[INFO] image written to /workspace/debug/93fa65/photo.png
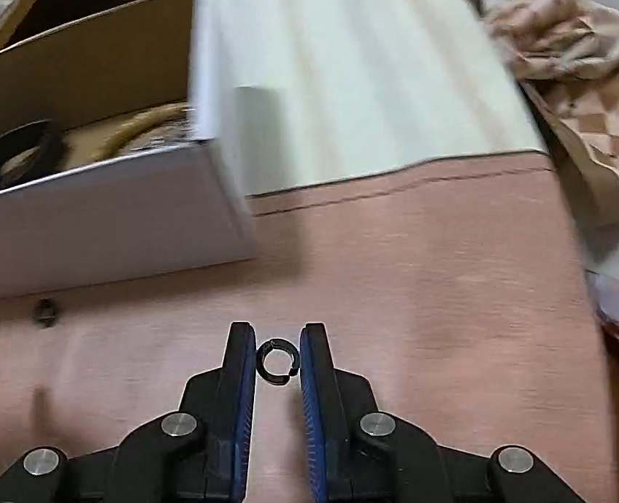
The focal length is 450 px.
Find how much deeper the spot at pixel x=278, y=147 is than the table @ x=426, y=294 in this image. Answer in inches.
1.8 in

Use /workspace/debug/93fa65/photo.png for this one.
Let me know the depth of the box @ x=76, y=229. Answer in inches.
5.9 in

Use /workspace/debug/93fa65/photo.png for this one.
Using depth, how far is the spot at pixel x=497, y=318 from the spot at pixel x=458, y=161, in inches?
3.1 in

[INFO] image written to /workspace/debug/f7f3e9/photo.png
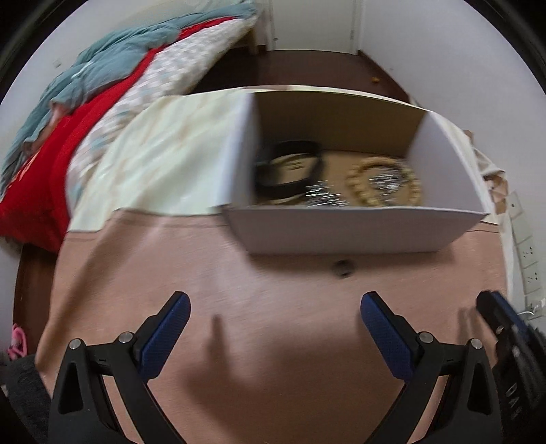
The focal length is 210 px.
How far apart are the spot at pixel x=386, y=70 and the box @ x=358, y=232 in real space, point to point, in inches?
70.8 in

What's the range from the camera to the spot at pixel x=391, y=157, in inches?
7.7 in

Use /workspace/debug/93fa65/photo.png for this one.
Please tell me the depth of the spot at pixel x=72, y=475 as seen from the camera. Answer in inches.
2.5 in

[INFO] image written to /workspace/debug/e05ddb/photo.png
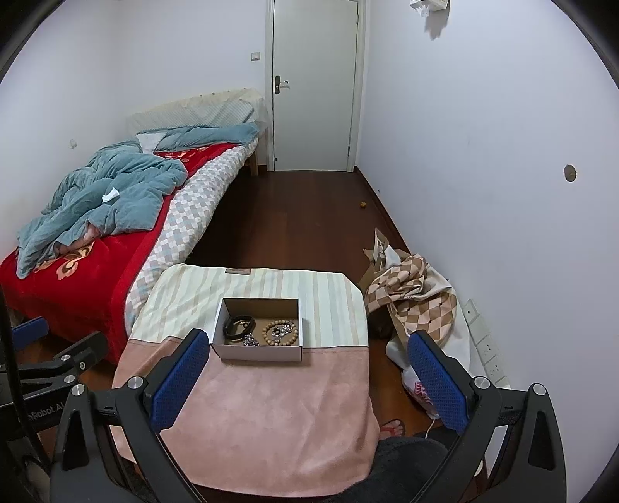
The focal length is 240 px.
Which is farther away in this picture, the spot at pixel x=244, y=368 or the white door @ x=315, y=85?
The white door @ x=315, y=85

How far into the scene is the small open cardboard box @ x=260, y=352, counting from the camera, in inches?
17.3 in

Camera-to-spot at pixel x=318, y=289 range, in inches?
24.4 in

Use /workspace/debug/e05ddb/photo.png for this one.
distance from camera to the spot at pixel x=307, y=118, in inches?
80.1 in

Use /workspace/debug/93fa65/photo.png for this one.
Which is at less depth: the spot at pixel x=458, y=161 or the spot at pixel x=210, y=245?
The spot at pixel x=210, y=245

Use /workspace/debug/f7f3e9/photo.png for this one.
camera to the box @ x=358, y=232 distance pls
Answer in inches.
4.6 in

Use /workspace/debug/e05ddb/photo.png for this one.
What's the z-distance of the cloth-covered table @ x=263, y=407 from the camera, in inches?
15.5 in

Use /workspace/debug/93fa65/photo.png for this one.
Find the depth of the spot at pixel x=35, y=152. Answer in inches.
8.4 in

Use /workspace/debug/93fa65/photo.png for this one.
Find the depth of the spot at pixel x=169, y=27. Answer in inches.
8.0 in

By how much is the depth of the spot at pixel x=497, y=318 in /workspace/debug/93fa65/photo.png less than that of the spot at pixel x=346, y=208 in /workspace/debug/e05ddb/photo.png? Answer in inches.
66.3 in

